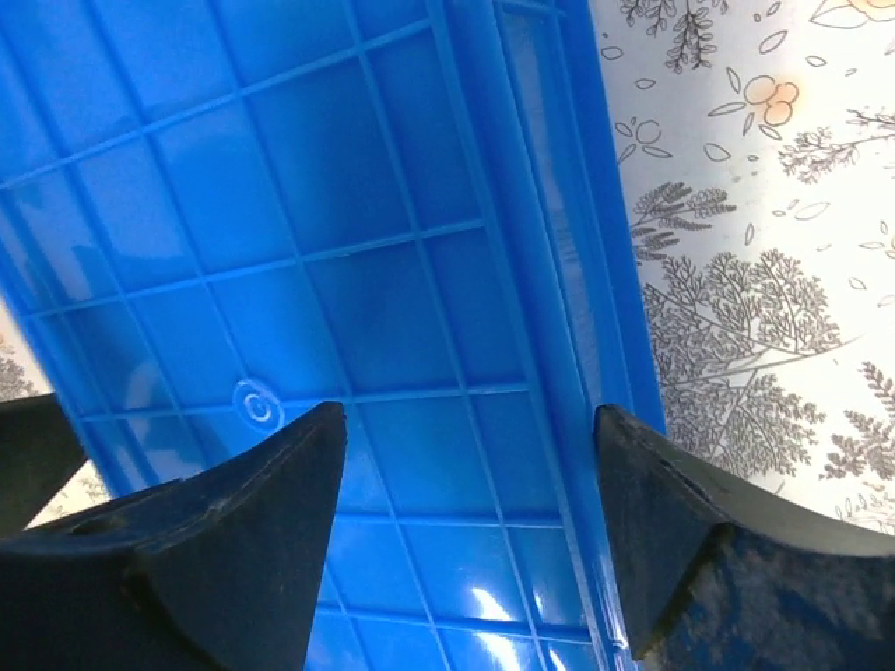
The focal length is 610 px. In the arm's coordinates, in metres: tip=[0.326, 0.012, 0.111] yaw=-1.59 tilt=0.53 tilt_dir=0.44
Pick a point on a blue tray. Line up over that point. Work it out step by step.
Blue tray: pixel (284, 189)
Where the gripper would land: (466, 416)
Gap right in the picture: about -0.045 m
Gap up in the picture: about 0.053 m
Picture right, in the arm's axes = (cos(yaw), sin(yaw)) = (cos(-1.59), sin(-1.59)) = (-0.019, -1.000)
Picture up, in the arm's axes = (-sin(yaw), cos(yaw)) = (1.000, -0.019)
Move = gap right * picture right + gap up * picture up = -0.045 * (-0.019, -1.000) + 0.053 * (1.000, -0.019) = (0.054, 0.044) m
Target = tip + move = (0.326, 0.012) + (0.054, 0.044) = (0.380, 0.056) m
Distance to move = sqrt(0.054^2 + 0.044^2) = 0.070 m
Lined up before moving (within 0.02 m)? 0.070 >= 0.02, so no
